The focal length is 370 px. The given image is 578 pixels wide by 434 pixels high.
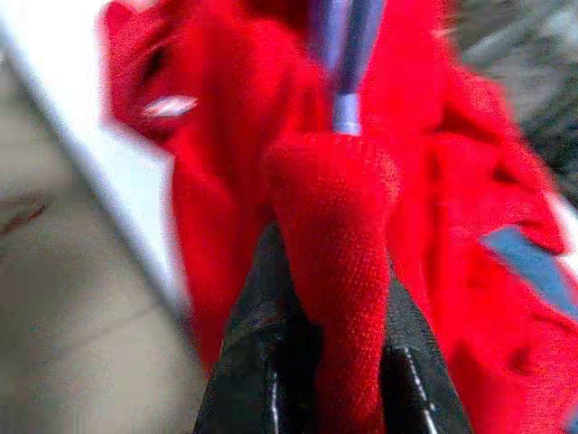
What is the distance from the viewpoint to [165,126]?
0.205 meters

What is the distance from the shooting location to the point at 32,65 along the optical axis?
227mm

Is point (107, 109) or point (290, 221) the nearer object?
point (290, 221)

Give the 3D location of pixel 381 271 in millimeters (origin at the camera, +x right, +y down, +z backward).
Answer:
(14, 9, -55)

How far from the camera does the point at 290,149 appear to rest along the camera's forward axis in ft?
0.208

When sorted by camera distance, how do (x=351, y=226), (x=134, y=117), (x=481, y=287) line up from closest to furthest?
(x=351, y=226) → (x=481, y=287) → (x=134, y=117)

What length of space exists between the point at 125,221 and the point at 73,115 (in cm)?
8.2

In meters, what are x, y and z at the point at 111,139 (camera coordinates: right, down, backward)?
(-0.106, -0.045, -0.219)

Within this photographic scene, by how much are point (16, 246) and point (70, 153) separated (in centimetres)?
82.0

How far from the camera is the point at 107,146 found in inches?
8.45

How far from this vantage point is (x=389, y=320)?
60 millimetres

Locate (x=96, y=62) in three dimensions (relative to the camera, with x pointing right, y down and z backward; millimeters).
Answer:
(-132, -104, -251)

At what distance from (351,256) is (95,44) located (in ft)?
0.926

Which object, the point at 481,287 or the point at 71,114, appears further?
the point at 71,114

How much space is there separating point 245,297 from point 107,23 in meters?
0.278

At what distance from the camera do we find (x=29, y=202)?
0.902 m

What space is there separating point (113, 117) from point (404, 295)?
0.210 m

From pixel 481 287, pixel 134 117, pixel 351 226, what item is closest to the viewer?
pixel 351 226

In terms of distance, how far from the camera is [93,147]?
0.688ft

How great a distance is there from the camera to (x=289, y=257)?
61 millimetres

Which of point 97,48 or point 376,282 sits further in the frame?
point 97,48

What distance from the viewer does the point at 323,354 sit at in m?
0.057

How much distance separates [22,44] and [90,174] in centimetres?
10.9
